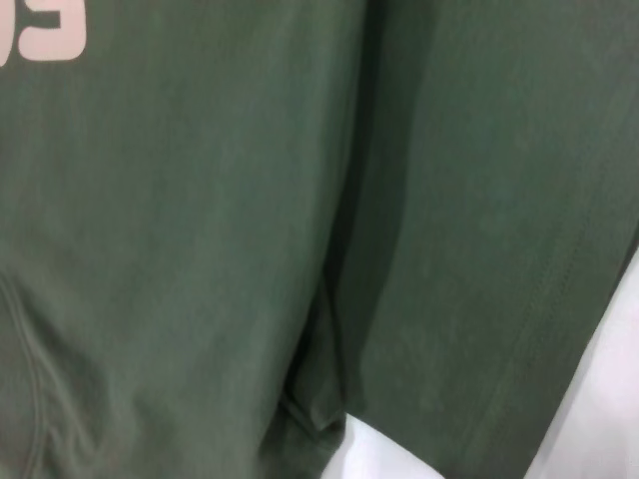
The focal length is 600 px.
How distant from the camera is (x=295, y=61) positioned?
0.673ft

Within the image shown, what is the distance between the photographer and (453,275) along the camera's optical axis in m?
0.201

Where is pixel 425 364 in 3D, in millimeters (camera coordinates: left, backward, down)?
(-34, -205, 42)

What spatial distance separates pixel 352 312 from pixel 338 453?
2.02 inches

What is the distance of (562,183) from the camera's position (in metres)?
0.188

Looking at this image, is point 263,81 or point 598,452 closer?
point 598,452

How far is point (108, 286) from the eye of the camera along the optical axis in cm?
24.8

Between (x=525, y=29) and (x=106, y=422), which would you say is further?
(x=106, y=422)

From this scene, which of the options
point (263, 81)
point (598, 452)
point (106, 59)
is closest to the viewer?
point (598, 452)

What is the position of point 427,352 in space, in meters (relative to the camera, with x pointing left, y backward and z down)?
(-0.035, -0.205, 0.037)

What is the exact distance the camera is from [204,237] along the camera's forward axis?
22.5cm

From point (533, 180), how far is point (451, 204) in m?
0.026

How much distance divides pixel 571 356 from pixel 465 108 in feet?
0.279

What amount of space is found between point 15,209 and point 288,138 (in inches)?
5.44

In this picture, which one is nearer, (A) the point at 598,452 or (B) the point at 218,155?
(A) the point at 598,452

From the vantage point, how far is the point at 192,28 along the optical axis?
22.9 centimetres

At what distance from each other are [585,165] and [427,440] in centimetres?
10.3

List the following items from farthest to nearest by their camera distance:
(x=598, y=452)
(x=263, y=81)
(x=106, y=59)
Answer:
(x=106, y=59) > (x=263, y=81) > (x=598, y=452)

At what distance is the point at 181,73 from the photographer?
231 mm

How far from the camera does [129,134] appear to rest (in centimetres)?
24.2

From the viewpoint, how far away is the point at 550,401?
192mm

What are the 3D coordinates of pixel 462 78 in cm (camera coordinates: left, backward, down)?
(-4.5, -19.7, -5.3)

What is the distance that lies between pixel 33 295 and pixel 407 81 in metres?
0.182
